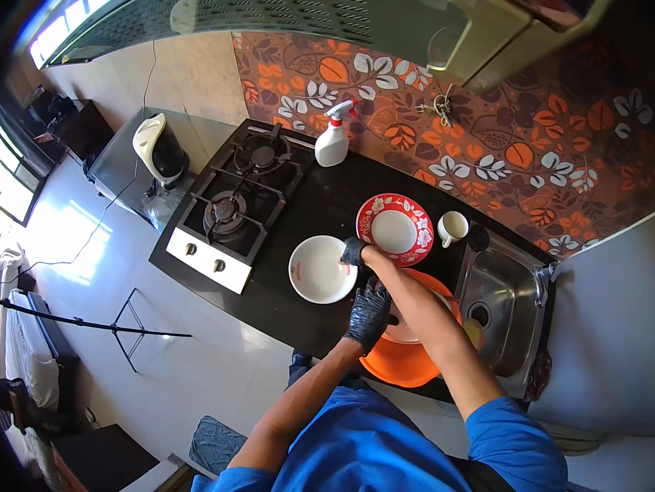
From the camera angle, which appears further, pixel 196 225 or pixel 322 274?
pixel 196 225

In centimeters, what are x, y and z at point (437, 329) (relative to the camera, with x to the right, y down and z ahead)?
(16.3, 12.6, 33.8)

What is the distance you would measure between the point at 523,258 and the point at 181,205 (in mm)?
1148

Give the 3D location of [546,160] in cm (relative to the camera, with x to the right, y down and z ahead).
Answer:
(55.6, -23.0, 43.9)

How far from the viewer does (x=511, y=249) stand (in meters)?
0.666

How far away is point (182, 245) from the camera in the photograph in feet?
2.160

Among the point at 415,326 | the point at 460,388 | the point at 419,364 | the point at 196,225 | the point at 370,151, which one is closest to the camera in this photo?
the point at 460,388

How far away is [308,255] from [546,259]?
917mm

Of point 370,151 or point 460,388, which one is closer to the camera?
point 460,388

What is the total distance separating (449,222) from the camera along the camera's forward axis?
649 mm

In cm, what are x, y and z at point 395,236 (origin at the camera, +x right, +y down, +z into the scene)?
(18.5, -2.8, 66.9)

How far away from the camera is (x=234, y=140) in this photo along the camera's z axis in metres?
0.708

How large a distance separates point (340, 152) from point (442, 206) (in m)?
0.398

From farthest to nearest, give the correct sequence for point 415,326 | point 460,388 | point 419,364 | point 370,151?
point 370,151 → point 419,364 → point 415,326 → point 460,388

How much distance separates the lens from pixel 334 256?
2.000 ft

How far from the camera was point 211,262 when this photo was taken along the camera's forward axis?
25.83 inches

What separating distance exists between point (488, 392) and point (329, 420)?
0.278 metres

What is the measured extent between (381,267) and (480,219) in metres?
0.543

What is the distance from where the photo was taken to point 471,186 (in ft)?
2.220

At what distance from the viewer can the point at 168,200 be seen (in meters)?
1.344

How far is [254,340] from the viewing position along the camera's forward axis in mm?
1374

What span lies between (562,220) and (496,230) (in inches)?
10.17
